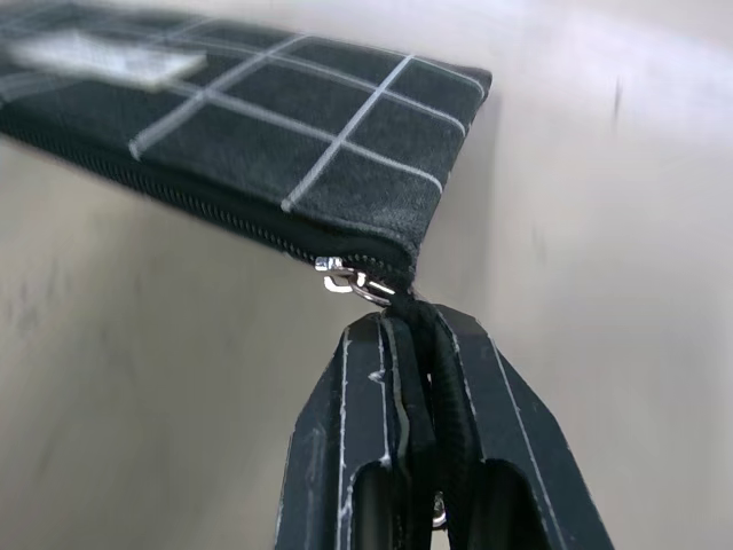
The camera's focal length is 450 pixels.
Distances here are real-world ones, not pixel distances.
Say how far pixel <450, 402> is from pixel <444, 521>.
~0.018 m
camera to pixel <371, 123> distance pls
~0.136 m
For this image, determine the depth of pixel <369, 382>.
~0.067 m
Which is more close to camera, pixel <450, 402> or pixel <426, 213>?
pixel <450, 402>
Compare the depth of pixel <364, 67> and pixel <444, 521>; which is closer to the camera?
pixel <444, 521>
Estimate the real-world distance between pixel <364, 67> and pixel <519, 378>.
~0.133 m
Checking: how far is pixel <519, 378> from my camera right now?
~0.068 m
